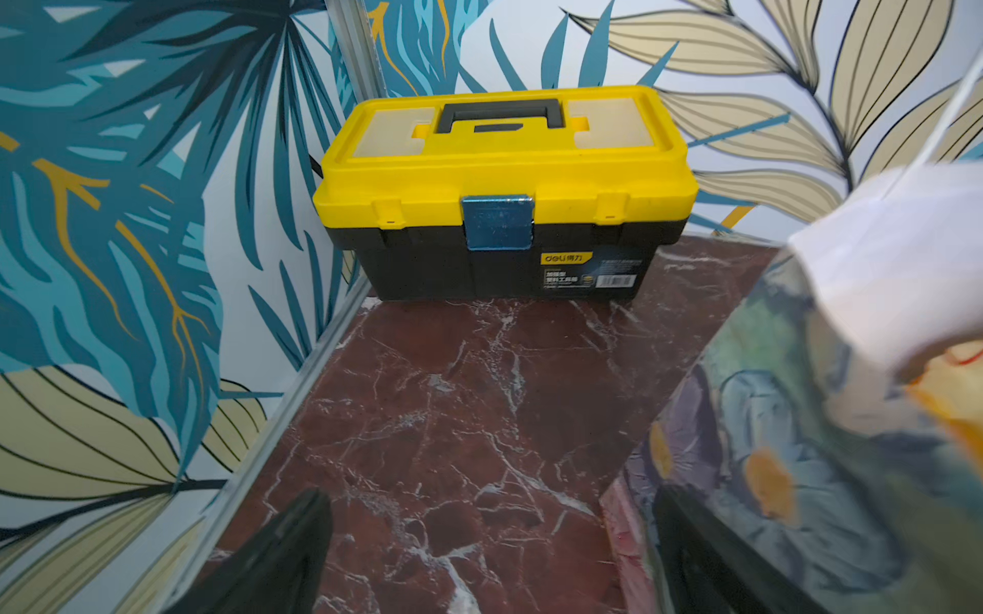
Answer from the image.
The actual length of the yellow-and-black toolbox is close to 348 millimeters.
